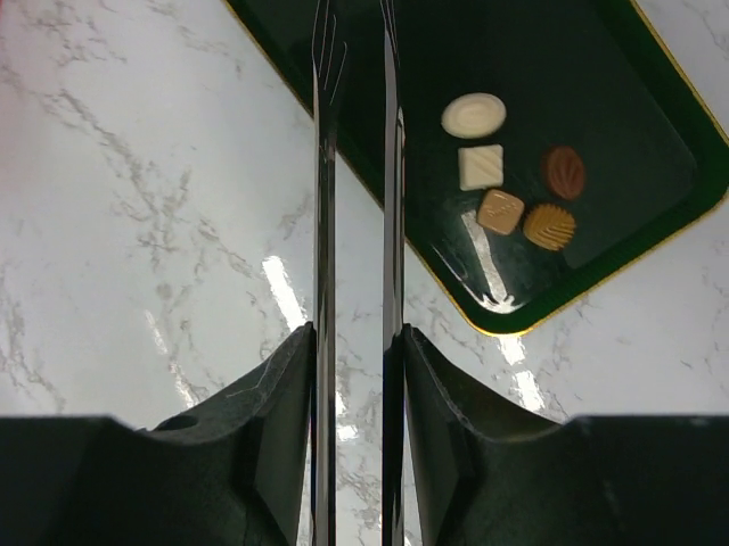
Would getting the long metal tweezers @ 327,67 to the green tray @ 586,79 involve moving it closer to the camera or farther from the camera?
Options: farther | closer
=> farther
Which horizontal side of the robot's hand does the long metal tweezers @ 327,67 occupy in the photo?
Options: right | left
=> left
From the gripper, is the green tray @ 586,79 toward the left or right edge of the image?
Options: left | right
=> right
